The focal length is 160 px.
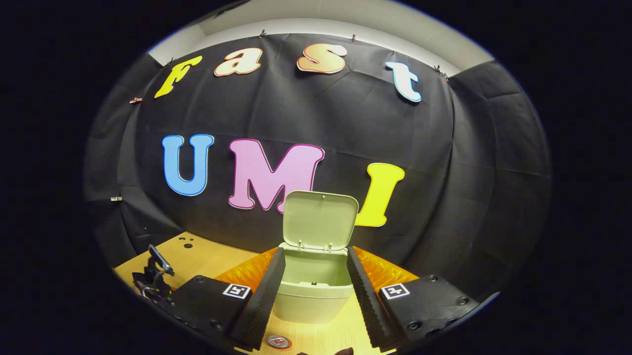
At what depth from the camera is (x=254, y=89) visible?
1.535 feet

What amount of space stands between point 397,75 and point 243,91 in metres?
0.653

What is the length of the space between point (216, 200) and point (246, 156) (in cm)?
26.8

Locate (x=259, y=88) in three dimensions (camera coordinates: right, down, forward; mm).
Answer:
(-219, -407, 470)

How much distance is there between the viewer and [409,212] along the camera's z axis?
611mm

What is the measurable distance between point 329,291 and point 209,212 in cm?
63.3

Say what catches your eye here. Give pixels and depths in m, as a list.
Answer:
- bin (314,288): 0.254 m

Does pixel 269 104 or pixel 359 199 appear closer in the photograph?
pixel 269 104

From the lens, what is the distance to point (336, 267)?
1.451ft

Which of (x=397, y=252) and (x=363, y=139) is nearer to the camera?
(x=363, y=139)

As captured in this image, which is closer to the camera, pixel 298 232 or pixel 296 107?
pixel 298 232

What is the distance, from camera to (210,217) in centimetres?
60.8

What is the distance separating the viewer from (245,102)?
1.567 ft

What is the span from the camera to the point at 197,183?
533 mm

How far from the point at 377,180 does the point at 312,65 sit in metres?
0.579

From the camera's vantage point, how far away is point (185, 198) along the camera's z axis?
560mm

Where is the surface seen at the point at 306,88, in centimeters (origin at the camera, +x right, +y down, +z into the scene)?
(-4.0, -39.5, 48.6)

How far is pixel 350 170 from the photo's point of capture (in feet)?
1.827
